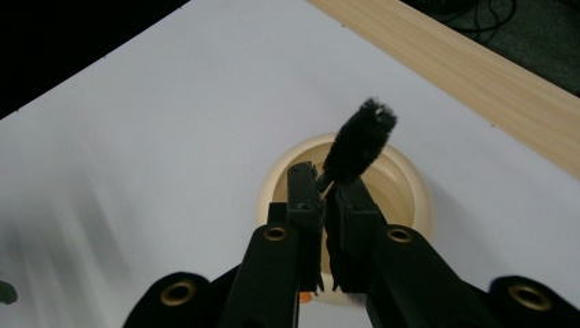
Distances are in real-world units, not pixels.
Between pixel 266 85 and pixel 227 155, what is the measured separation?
94 mm

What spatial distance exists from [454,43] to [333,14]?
0.159m

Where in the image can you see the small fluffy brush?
(360,140)

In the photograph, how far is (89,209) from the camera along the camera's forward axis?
30.5 cm

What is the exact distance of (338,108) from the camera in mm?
309

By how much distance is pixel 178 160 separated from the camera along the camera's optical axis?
31.4 cm

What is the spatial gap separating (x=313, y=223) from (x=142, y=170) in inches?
11.23

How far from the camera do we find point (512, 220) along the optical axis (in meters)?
0.238

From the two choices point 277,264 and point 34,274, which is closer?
point 277,264

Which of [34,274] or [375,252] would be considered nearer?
[375,252]

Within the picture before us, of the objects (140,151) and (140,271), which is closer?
(140,271)

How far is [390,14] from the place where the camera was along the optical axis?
0.387m

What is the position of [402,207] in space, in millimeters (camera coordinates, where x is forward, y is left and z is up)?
(195, -75, -28)

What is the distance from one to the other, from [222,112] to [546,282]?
32.1 centimetres

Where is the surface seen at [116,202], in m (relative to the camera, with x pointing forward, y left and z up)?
(0.304, 0.177, -0.040)

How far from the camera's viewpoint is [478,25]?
3.978 ft

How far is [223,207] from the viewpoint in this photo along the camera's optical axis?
282 mm

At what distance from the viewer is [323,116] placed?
30.7 centimetres
